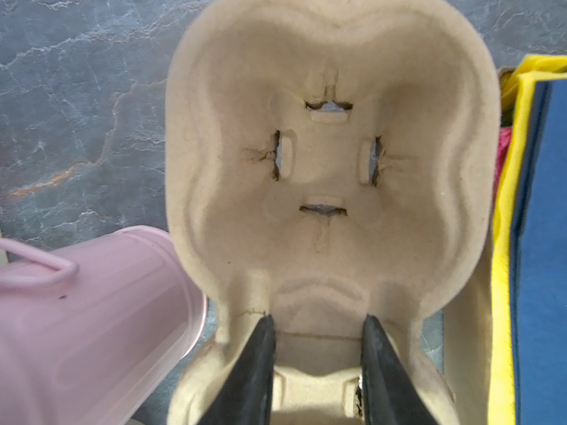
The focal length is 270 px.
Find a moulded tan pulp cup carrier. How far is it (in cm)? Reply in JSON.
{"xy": [326, 154], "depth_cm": 13.4}
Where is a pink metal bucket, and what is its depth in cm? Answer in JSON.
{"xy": [64, 322], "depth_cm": 10.1}
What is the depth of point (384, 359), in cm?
7.2
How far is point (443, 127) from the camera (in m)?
0.088
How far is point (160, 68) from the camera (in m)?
0.178
